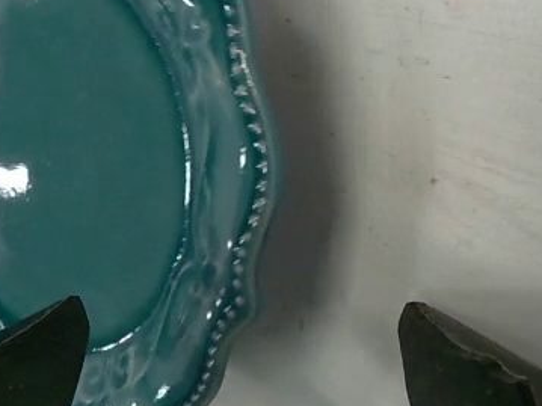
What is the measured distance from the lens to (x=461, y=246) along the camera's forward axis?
0.443 ft

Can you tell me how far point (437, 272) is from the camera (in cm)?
14.1

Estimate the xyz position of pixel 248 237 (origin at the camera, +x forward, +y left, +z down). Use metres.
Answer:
(0.138, 0.005, 0.008)

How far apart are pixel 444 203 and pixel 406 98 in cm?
2.7

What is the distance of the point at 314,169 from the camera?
17.7 cm

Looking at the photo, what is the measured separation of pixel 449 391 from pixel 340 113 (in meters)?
0.082

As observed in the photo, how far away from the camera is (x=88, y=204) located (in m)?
0.192

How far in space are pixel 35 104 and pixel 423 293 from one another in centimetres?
13.9

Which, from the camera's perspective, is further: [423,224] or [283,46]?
[283,46]

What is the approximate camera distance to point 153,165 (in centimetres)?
17.4

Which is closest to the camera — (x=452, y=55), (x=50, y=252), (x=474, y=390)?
(x=474, y=390)

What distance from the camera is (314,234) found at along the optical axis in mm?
180

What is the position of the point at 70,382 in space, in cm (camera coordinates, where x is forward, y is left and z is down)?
(13.7, 4.8, 4.3)

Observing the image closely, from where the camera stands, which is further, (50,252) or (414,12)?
(50,252)

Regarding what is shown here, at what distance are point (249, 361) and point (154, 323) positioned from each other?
56mm

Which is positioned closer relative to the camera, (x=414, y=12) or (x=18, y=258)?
(x=414, y=12)

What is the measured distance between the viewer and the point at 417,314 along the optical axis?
140 mm

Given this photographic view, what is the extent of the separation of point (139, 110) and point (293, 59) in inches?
1.90

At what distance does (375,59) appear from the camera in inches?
6.03

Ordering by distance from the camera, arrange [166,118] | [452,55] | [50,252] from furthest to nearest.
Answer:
[50,252], [166,118], [452,55]

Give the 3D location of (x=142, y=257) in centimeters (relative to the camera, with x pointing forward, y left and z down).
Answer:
(18.1, 3.9, 1.7)

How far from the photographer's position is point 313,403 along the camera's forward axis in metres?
0.186

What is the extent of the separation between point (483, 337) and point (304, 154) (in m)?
0.078
